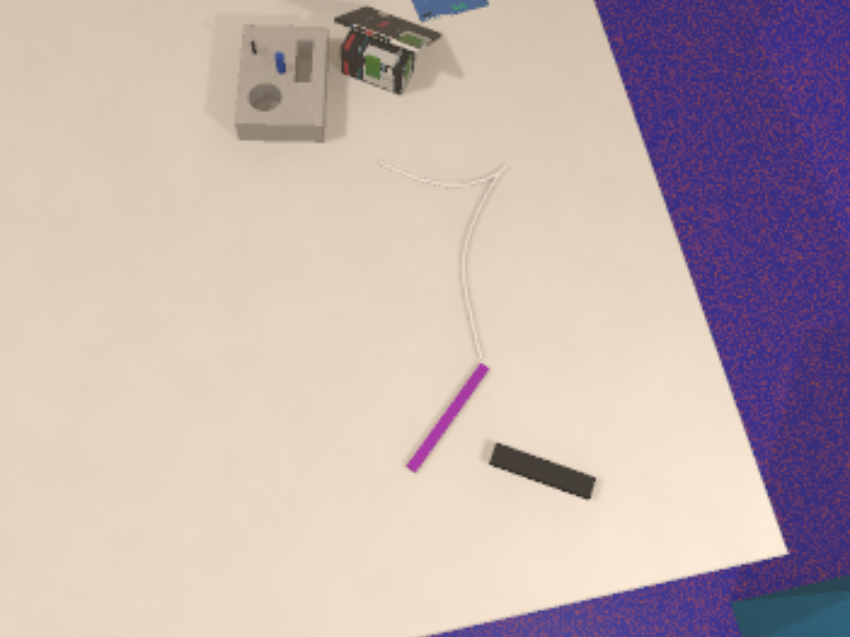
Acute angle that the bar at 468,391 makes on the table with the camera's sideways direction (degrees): 54
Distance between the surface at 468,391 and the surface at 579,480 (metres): 0.132
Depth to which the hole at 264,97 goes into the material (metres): 0.031
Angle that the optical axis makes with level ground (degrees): 70
